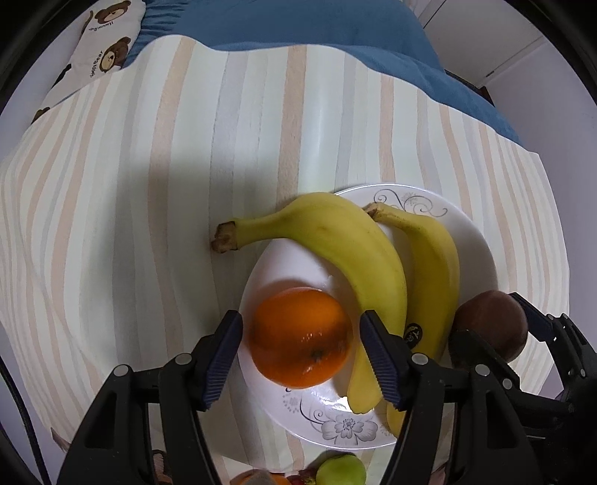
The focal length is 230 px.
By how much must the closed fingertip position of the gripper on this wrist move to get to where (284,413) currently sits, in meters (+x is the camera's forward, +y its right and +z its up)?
(0.001, -0.011, -0.078)

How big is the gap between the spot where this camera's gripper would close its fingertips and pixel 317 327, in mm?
28

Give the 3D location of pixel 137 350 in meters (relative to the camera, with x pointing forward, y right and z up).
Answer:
(0.103, -0.097, -0.059)

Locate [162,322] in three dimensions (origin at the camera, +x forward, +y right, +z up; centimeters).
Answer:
(10.9, -7.8, -4.0)

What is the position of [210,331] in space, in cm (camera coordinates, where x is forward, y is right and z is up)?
(12.0, -5.1, -4.6)

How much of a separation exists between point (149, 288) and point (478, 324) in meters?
0.199

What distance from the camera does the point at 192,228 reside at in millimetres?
114

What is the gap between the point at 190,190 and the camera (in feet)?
0.367

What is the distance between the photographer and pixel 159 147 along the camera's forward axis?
9.9 cm

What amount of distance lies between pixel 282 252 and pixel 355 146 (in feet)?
0.284

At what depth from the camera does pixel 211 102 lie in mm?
107

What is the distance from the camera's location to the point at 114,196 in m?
0.100

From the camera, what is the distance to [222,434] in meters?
0.120

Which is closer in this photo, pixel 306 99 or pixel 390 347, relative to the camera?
pixel 390 347

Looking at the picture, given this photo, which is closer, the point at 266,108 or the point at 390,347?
the point at 390,347

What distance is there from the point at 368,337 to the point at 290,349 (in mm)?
36

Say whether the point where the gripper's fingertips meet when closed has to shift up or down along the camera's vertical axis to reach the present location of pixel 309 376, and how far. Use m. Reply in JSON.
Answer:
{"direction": "down", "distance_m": 0.027}

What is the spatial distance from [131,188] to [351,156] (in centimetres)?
13.8

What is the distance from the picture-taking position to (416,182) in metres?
0.148

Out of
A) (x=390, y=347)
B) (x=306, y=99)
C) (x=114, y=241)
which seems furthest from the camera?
(x=306, y=99)

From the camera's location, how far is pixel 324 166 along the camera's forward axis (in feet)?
0.448

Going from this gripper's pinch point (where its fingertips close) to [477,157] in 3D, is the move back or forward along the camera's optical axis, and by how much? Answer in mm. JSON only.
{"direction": "forward", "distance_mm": 26}

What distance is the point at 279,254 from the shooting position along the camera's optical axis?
127 millimetres

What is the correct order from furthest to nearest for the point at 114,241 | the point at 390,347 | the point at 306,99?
the point at 306,99
the point at 114,241
the point at 390,347

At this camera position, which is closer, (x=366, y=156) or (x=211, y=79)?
(x=211, y=79)

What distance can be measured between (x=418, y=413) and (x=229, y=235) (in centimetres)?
11.2

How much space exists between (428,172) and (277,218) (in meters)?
0.125
